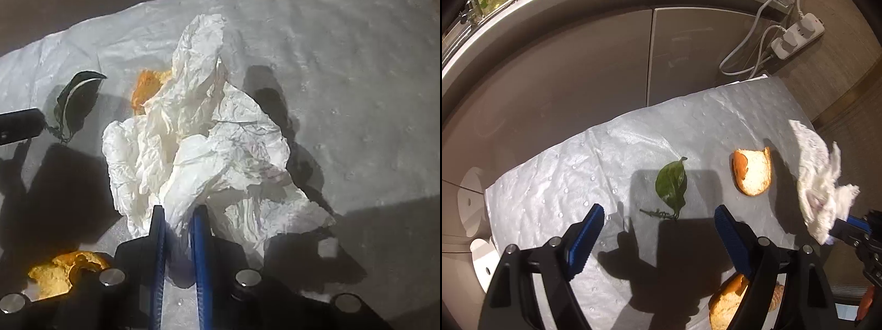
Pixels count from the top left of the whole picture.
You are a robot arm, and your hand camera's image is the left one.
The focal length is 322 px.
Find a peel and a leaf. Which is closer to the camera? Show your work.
Peel: at (68, 272), depth ≈ 20.0 cm
Leaf: at (78, 97), depth ≈ 27.0 cm
Depths: 20.0 < 27.0
Closer to the camera: peel
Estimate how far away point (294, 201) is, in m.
0.151
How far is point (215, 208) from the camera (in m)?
0.127
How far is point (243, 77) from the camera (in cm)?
23.0
